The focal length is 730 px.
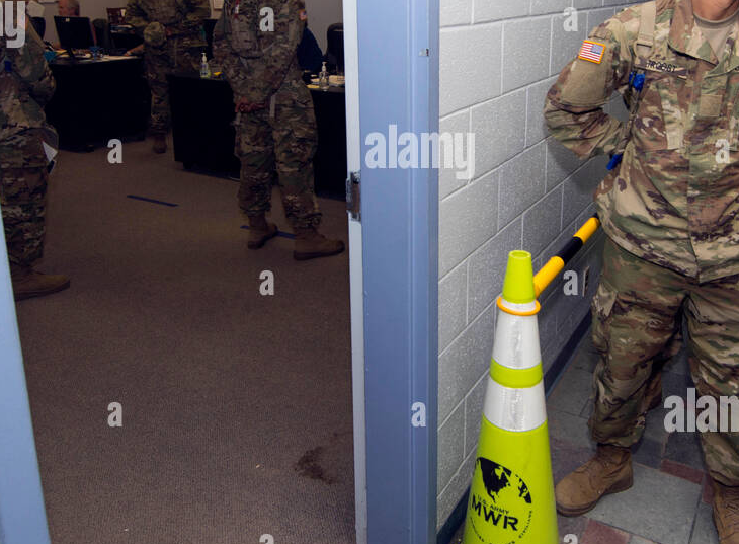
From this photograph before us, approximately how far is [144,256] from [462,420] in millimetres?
2629

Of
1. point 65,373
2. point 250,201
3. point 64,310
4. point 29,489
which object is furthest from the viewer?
point 250,201

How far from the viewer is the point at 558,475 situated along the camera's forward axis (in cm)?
225

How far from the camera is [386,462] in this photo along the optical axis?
1.80m

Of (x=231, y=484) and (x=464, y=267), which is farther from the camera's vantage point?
(x=231, y=484)

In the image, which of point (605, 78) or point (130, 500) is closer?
point (605, 78)

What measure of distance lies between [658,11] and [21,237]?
3.05 meters

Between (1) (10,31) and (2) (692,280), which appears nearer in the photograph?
(2) (692,280)

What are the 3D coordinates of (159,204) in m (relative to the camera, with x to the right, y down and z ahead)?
(-1.42, -0.48, 5.07)

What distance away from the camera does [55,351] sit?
314cm

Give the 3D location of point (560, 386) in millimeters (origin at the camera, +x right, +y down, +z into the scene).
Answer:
(721, 425, 2745)

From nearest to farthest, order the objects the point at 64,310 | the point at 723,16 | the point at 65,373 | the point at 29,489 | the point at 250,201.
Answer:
the point at 29,489, the point at 723,16, the point at 65,373, the point at 64,310, the point at 250,201

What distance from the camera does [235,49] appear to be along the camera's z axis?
3.94 meters

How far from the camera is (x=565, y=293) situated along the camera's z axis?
2763 mm

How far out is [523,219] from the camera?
224 centimetres

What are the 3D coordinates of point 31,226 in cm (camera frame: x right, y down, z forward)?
(-161, -23, 360)

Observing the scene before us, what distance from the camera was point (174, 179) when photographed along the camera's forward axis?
18.6ft

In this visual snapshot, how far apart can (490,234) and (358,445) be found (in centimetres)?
65

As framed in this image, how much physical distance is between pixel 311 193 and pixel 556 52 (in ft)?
6.69

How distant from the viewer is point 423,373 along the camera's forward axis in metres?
1.70

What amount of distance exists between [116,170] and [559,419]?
4.52 meters

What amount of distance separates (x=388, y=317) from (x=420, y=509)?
1.64 feet

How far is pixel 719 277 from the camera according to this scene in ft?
5.57
